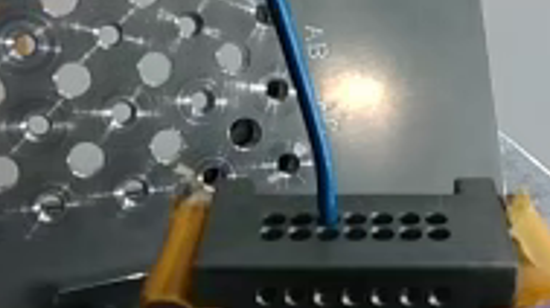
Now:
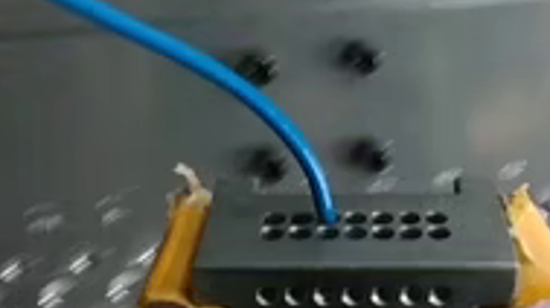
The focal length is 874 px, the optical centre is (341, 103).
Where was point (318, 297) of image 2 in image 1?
moved
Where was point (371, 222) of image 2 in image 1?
on the gripper
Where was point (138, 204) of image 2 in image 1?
out of view
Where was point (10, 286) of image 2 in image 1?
out of view
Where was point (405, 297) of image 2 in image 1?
moved
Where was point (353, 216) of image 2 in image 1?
on the gripper
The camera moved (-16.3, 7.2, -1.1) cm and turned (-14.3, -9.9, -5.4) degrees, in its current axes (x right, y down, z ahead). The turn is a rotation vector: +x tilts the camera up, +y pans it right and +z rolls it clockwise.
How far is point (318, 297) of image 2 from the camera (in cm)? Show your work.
In image 1: it moved, so can't triangulate
Depth ≈ 11.4 cm
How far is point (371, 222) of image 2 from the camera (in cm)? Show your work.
In image 1: it moves with the camera, so can't triangulate
Depth ≈ 12.1 cm
